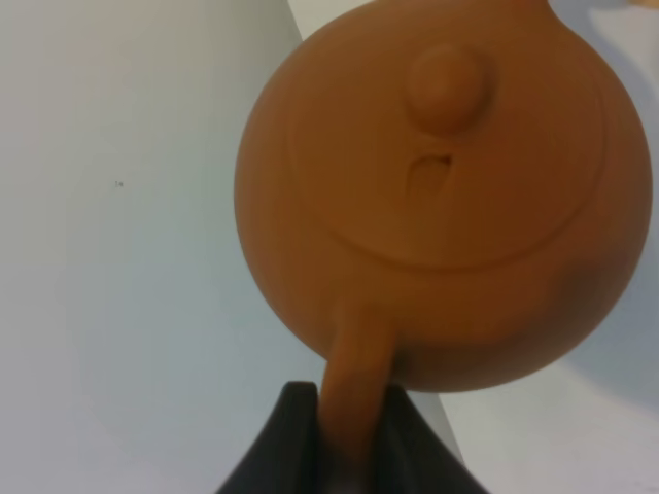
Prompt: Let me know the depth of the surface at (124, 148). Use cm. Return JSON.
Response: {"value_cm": 33.7}

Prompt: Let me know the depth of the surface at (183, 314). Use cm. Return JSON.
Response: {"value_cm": 34.1}

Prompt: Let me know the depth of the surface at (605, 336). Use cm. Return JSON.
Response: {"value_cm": 23.5}

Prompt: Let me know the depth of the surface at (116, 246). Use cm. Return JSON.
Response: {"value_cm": 33.5}

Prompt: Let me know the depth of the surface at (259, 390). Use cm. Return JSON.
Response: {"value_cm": 34.8}

